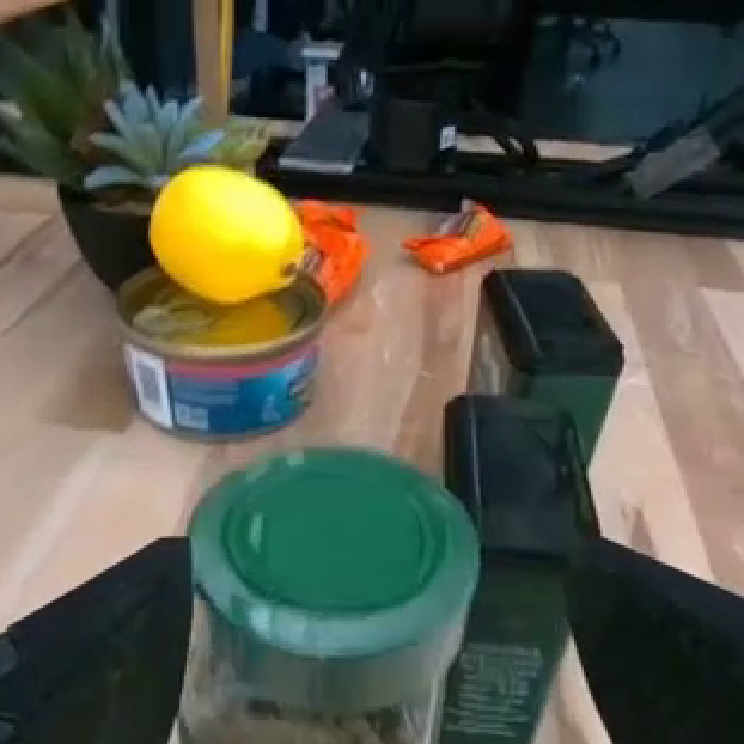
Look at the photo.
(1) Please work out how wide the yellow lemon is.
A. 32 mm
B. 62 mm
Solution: B
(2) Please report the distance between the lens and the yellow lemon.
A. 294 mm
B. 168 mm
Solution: A
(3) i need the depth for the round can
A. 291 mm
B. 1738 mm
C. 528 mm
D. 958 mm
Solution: A
